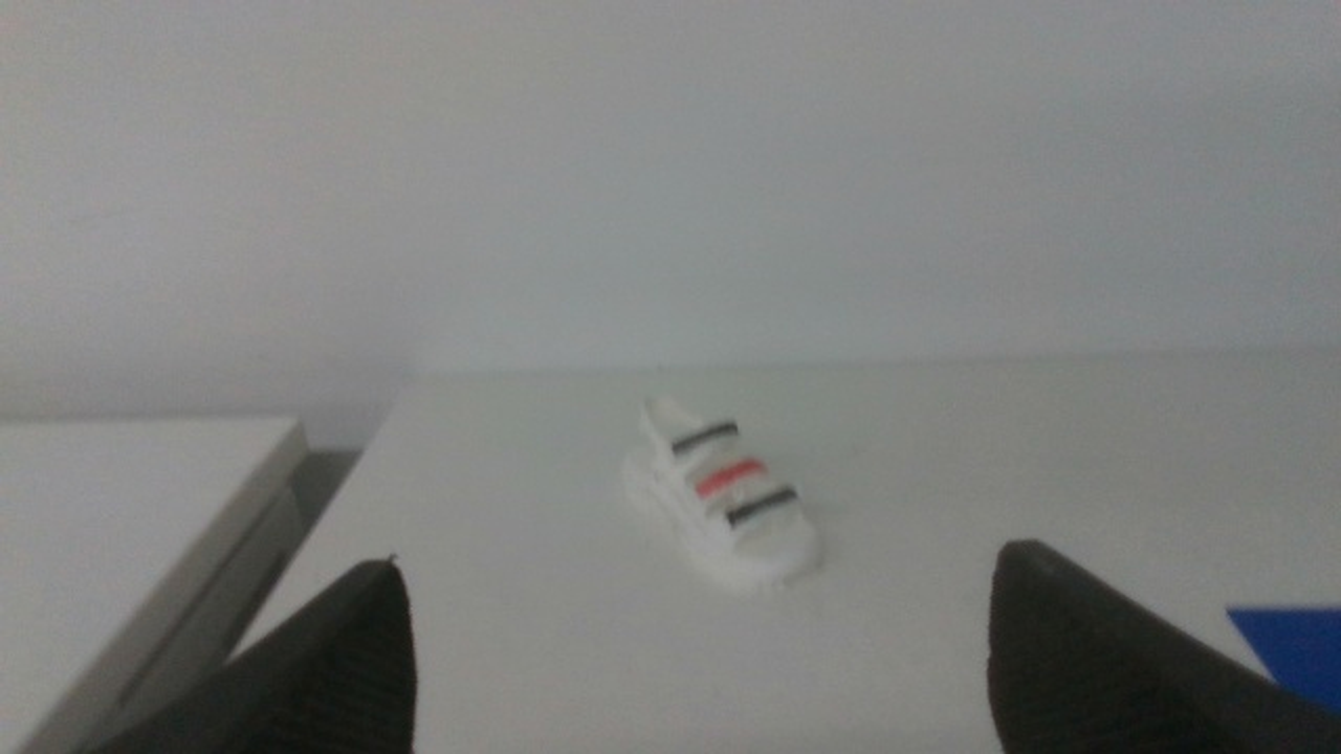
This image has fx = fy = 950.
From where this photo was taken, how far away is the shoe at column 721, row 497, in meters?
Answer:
0.435
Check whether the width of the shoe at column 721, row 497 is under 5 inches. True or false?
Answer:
true
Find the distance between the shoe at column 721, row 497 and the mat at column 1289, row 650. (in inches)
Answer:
9.3
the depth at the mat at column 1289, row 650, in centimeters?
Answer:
37.5
